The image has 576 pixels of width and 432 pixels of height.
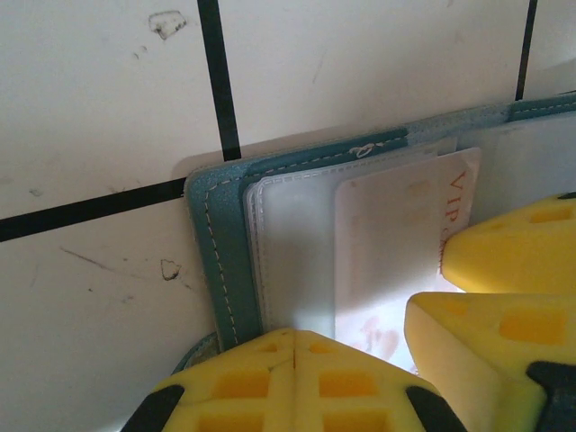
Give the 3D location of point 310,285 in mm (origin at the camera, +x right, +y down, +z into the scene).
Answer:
(6, 17, 91)

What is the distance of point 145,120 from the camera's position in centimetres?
6.6

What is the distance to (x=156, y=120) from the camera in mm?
67

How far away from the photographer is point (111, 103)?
6.3 centimetres

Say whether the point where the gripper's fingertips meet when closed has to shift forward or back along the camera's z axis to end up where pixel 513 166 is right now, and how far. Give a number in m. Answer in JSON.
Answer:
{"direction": "forward", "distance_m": 0.020}

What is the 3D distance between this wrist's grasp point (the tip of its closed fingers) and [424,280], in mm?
46

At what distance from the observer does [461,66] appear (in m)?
0.10

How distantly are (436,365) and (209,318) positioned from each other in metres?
0.05

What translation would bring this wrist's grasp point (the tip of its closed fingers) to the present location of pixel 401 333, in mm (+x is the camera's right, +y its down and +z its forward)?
(35, 2, 18)

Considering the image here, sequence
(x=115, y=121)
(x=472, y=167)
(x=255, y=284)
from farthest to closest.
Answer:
(x=472, y=167) > (x=255, y=284) > (x=115, y=121)

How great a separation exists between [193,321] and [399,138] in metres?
0.07

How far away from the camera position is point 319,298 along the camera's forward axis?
3.64 inches

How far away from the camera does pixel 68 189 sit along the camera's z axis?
0.06 metres

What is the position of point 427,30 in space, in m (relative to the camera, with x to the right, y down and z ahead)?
(0.036, -0.048, 0.090)

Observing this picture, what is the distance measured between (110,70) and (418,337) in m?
0.09

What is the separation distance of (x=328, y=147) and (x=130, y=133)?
42 mm

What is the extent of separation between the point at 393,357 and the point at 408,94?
0.08 m

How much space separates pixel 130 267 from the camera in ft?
0.24

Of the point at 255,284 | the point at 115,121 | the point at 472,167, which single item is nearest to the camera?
the point at 115,121

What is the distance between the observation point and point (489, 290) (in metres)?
0.10

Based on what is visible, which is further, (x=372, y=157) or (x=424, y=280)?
(x=424, y=280)

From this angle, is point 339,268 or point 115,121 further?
point 339,268

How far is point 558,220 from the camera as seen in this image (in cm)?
9.9

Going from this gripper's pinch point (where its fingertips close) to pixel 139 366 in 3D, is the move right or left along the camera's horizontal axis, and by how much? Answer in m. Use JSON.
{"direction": "left", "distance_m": 0.035}

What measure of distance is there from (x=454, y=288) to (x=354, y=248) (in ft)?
0.16

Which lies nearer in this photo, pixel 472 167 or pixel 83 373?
pixel 83 373

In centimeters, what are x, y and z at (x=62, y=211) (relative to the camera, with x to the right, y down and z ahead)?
(-4.1, -0.1, 6.5)
